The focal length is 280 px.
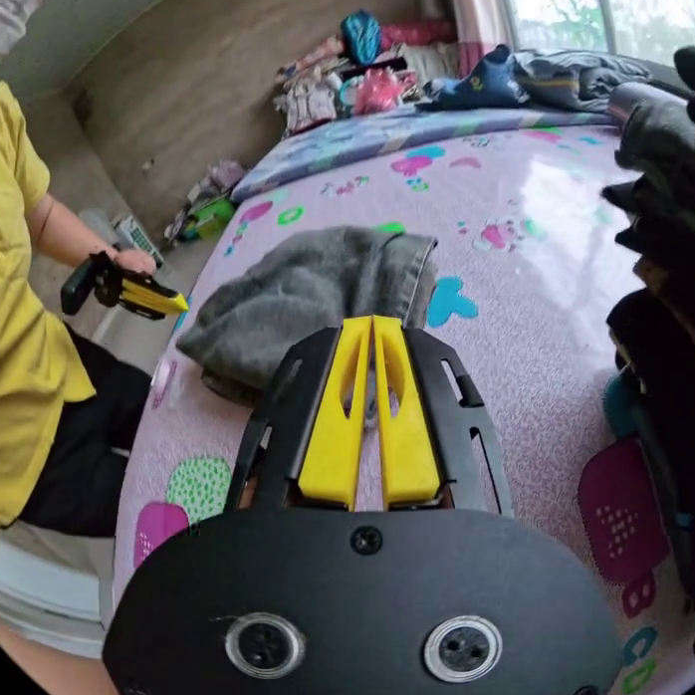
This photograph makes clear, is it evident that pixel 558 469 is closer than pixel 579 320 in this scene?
Yes

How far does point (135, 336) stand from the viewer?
218.7 centimetres

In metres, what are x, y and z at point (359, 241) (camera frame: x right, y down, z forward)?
(0.019, -0.169, 0.426)

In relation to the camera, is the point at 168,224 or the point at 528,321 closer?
the point at 528,321

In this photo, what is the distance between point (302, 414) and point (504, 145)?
0.99 meters

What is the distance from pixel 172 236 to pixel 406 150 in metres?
3.41

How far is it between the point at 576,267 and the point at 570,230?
104 mm

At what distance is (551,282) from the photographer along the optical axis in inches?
12.73

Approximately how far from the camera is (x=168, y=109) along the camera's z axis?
2.09m

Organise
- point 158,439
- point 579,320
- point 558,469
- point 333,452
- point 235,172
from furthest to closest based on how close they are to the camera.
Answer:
1. point 235,172
2. point 158,439
3. point 579,320
4. point 558,469
5. point 333,452

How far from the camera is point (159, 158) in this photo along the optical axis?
8.368 feet

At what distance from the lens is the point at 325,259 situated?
1.407 feet

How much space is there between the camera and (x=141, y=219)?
10.155ft

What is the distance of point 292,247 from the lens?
0.46 meters

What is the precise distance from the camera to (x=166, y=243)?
3.26 meters

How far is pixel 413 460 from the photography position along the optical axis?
0.07m

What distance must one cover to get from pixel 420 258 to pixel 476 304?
98mm

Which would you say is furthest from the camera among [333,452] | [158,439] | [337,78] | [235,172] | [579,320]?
[235,172]

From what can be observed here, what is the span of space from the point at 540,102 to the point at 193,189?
358.5cm

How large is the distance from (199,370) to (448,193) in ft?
2.04

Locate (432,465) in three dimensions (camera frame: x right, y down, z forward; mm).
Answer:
(21, 30, 66)

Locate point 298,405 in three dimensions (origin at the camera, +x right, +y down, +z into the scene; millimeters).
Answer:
(-15, 17, 81)

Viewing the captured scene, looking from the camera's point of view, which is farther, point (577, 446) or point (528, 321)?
point (528, 321)
